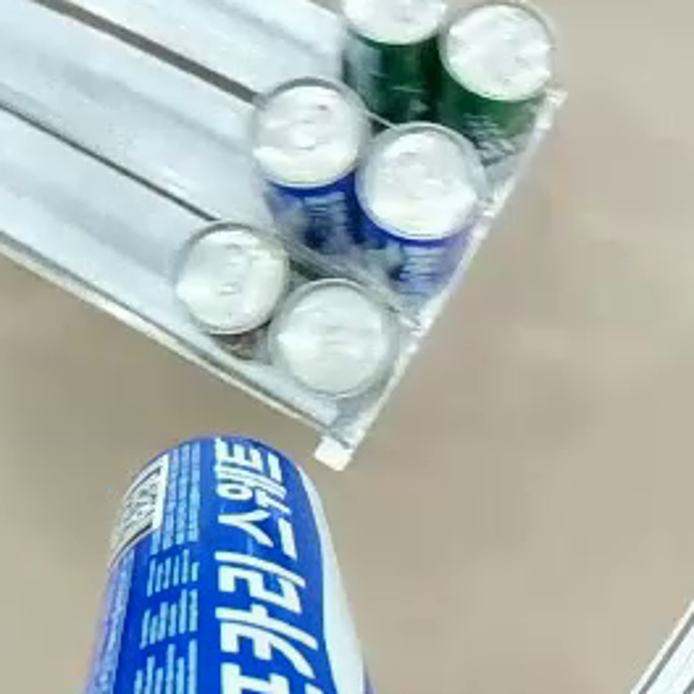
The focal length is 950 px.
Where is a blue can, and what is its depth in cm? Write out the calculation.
Position in the image: (311, 127)
Endpoints: (256, 158), (355, 169)
Size in pixels = √((355 - 256)² + (169 - 158)²) = 100 px
Real size ≈ 4.3 cm
Depth = focal length × real size / size in pixels = 950 × 4.3 / 100 = 40.9 cm
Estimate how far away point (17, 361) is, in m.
0.554
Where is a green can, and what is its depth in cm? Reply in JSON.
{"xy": [498, 40], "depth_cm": 37.4}
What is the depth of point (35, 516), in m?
0.552
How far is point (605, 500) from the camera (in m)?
0.502
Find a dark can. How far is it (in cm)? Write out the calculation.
Position in the image: (421, 174)
Endpoints: (359, 181), (469, 230)
Size in pixels = √((469 - 359)² + (230 - 181)²) = 120 px
Real size ≈ 5.0 cm
Depth = focal length × real size / size in pixels = 950 × 5.0 / 120 = 39.6 cm
